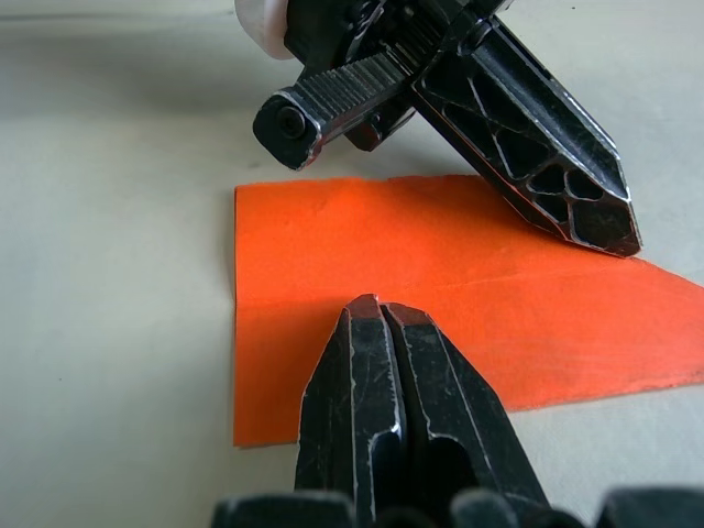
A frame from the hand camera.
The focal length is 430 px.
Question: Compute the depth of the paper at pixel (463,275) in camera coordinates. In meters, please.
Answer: 0.113 meters

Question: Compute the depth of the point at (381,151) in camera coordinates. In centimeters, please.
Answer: 14.0 centimeters

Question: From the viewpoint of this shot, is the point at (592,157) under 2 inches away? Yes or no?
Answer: no

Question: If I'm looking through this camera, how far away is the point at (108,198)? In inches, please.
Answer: 5.2 inches

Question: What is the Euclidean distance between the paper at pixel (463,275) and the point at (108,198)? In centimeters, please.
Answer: 10.9 centimeters

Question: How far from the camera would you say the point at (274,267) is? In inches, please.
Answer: 4.5 inches

